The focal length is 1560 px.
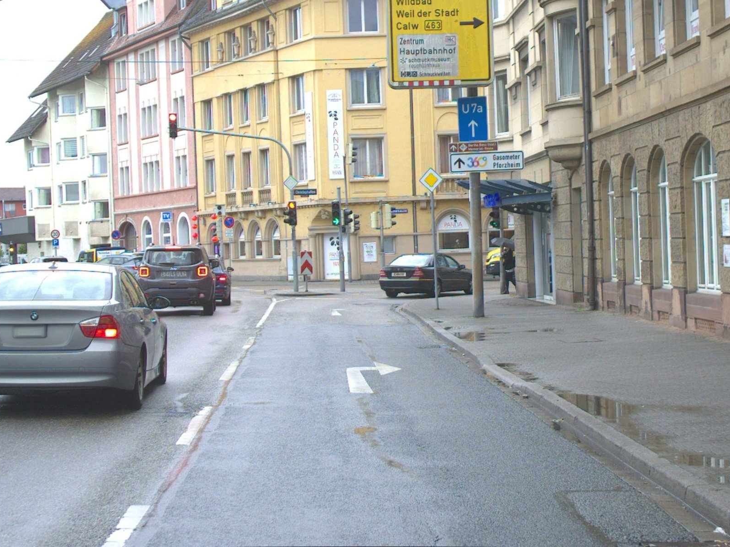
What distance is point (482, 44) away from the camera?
30.8 metres

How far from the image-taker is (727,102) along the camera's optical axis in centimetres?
2181

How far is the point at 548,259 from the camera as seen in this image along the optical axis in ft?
136

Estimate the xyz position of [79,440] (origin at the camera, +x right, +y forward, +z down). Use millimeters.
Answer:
(-2370, 12961, 1380)

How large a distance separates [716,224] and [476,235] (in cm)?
5553

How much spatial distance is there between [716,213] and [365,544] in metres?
16.7

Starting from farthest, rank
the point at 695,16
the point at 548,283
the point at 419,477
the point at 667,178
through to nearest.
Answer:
the point at 548,283
the point at 667,178
the point at 695,16
the point at 419,477

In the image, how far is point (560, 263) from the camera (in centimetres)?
4033

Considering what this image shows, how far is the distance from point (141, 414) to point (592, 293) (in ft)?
69.0

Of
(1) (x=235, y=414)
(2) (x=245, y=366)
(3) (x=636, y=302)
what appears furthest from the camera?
(3) (x=636, y=302)

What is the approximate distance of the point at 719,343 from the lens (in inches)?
840

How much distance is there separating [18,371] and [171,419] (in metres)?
1.43

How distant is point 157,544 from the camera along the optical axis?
8041 mm

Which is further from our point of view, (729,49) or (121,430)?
(729,49)

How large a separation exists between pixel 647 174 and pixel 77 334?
55.0ft

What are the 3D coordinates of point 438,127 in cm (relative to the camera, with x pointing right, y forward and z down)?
(336, 7180, -668)

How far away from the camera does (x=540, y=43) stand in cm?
4007

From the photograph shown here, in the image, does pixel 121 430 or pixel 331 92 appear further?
pixel 331 92

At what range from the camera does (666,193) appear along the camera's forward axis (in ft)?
86.5

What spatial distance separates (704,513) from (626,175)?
22.1 m

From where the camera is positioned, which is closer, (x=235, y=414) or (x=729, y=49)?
(x=235, y=414)

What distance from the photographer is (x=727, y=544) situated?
8.33 m

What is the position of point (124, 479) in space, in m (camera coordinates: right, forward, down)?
(-1.62, 10.54, 1.38)
